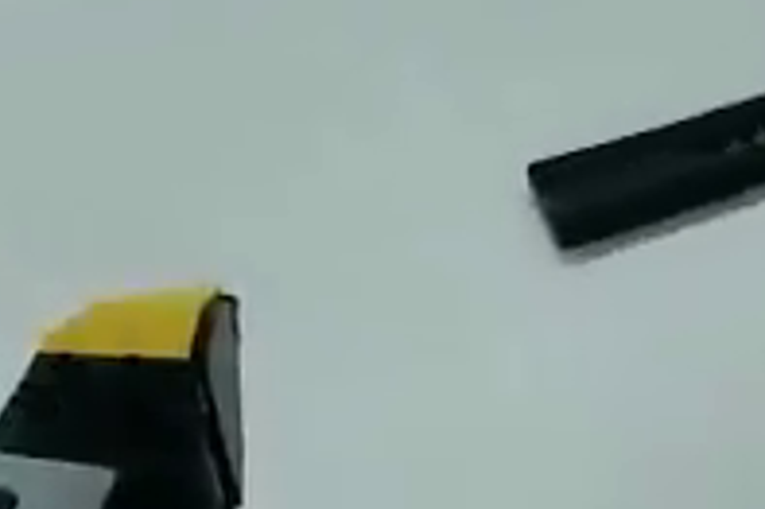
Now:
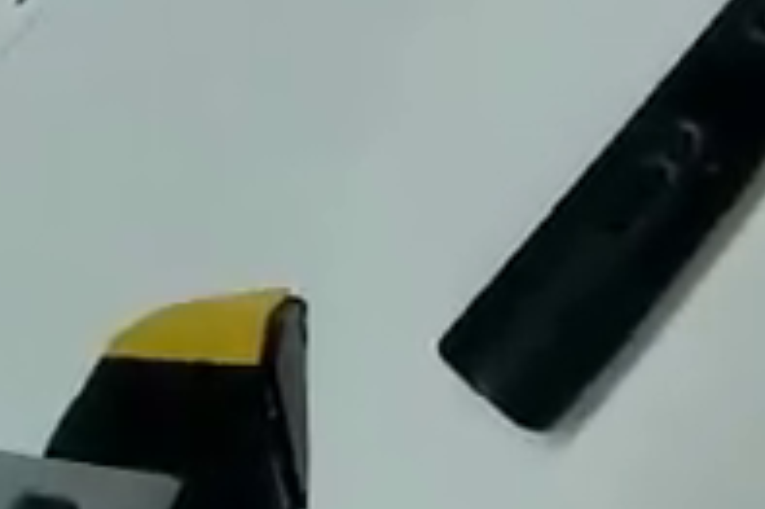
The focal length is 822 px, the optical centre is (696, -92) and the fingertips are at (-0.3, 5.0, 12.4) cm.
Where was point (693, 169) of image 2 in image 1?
[748, 151]
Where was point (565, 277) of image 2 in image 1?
[637, 171]
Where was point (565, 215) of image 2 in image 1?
[653, 138]
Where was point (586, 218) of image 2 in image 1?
[667, 145]
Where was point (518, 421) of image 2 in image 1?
[558, 238]
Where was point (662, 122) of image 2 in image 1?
[744, 119]
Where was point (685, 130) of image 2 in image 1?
[757, 130]
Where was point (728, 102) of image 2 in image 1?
out of view
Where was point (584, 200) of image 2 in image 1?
[671, 136]
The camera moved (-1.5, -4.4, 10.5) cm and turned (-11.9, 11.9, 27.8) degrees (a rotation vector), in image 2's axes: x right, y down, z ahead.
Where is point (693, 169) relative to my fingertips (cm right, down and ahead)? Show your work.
Match in image 1: (748, 151)
Lens distortion: small
Corrected for the turn = (748, 151) rotated by (11.9, -11.9, -27.8) degrees = (647, -31)
Disparity in y = -31 - 169 = -200 px
Pixels from centre = -31 - (-92) = 61 px
Depth = (focal length × move down - pixels from centre × move ahead) / disparity = (822 × (-4.4) - 61 × 10.5) / (-200) = (-3616.8 - 640.5) / (-200) = -4257.3 / (-200) = 21.3 cm
Right of the camera ≈ -0.1 cm
Down from the camera ≈ 7.0 cm
Offset = (right, down, depth) - fingertips = (-0.1, 7.0, 21.3) - (-0.3, 5.0, 12.4) = (0.2, 2.0, 8.9) cm
Between the fingers? no
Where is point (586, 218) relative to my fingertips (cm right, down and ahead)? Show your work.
Match in image 1: (667, 145)
Lens distortion: large, but it mostly cancels out here
Corrected for the turn = (667, 145) rotated by (11.9, -11.9, -27.8) degrees = (576, 3)
Disparity in y = 3 - 218 = -215 px
Pixels from centre = 3 - (-92) = 95 px
Depth = (focal length × move down - pixels from centre × move ahead) / disparity = (822 × (-4.4) - 95 × 10.5) / (-215) = (-3616.8 - 997.5) / (-215) = -4614.3 / (-215) = 21.5 cm
Right of the camera ≈ -3.0 cm
Down from the camera ≈ 8.6 cm
Offset = (right, down, depth) - fingertips = (-3.0, 8.6, 21.5) - (-0.3, 5.0, 12.4) = (-2.7, 3.6, 9.1) cm
Between the fingers? no
